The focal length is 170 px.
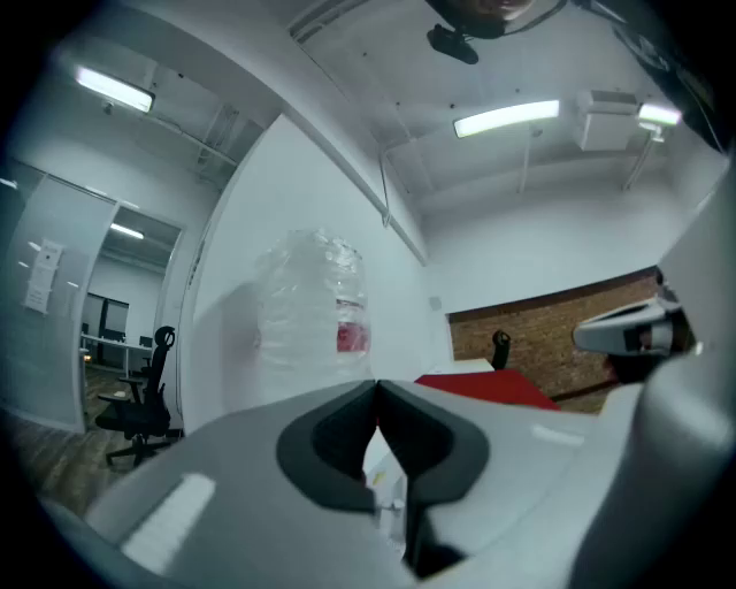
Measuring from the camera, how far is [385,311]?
981mm

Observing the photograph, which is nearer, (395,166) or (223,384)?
(223,384)

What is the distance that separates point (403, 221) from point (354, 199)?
0.646 metres

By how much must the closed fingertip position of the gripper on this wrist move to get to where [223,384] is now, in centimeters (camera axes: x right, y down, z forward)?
(-31.1, 13.5, 16.3)

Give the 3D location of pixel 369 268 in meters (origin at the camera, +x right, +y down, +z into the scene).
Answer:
(0.001, -0.139, 0.922)

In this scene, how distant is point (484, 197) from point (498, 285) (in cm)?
119.8

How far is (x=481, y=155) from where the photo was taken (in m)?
1.362

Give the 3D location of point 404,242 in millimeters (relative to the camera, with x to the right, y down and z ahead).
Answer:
(323, -489, 1563)

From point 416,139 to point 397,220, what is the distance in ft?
2.823

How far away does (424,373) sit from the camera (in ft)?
4.486

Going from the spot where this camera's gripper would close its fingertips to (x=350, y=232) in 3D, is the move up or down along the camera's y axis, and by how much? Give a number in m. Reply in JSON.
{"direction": "up", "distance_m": 0.358}

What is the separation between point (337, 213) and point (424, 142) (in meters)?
1.396

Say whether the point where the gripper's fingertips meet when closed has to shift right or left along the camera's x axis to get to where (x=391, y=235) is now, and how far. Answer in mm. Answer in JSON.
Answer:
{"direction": "right", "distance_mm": 164}

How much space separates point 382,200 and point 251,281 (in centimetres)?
107.1

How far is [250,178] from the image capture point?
41.1 cm

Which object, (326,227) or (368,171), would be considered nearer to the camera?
(326,227)

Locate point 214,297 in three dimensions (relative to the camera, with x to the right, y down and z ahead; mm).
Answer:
(-335, 6, 302)

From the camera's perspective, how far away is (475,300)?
1839mm

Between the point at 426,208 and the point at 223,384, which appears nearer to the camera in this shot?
the point at 223,384

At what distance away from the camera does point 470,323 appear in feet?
6.317

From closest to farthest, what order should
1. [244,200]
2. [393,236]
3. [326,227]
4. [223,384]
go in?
1. [223,384]
2. [244,200]
3. [326,227]
4. [393,236]

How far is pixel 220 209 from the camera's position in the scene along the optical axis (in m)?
0.352

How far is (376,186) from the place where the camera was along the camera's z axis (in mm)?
1133

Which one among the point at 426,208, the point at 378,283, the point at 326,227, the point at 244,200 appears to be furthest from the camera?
the point at 426,208

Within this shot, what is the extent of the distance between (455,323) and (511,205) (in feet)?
5.548

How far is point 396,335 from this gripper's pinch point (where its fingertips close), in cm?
95.2

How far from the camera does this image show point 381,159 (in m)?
1.356
